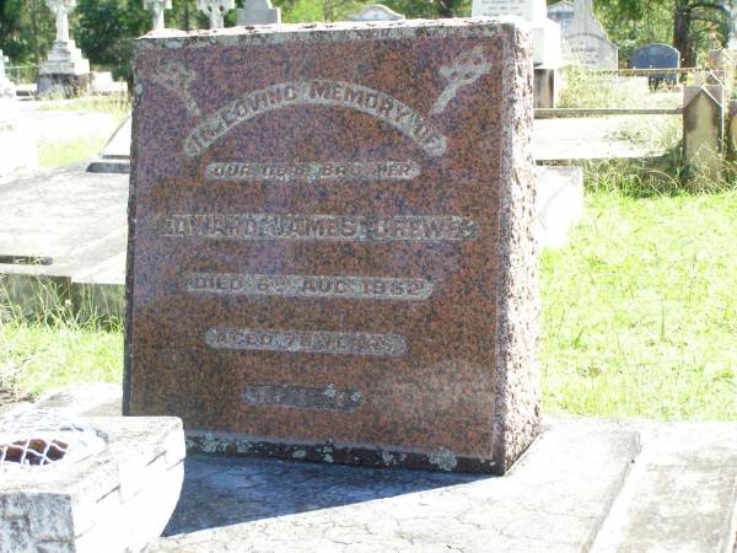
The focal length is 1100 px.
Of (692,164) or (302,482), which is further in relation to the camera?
(692,164)

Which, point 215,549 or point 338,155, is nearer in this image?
point 215,549

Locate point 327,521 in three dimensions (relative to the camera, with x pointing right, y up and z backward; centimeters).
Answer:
(-10, -58, -260)

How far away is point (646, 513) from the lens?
265 centimetres

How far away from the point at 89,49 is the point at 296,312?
102 feet

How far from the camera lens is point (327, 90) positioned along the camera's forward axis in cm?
298

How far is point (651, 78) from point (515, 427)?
628 inches

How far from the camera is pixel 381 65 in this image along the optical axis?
293 centimetres

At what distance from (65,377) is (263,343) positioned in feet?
5.22

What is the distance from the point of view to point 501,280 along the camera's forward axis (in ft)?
9.36

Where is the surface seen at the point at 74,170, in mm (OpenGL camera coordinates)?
(-2247, 811, -8414)

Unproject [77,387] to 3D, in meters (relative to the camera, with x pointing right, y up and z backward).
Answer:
(-0.99, -0.38, -3.75)

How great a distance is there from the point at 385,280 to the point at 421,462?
1.63 ft

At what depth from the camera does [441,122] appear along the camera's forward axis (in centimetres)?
287

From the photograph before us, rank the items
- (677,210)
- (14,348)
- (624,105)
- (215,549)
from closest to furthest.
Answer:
1. (215,549)
2. (14,348)
3. (677,210)
4. (624,105)

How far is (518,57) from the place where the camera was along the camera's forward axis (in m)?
2.86

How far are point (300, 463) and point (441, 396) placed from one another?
447mm

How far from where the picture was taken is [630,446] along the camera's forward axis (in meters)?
3.04

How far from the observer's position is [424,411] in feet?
9.68

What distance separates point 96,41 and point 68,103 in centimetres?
1456

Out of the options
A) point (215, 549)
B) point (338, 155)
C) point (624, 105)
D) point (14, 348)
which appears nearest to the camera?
point (215, 549)

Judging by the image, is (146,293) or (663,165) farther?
(663,165)

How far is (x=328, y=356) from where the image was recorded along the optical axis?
304 centimetres
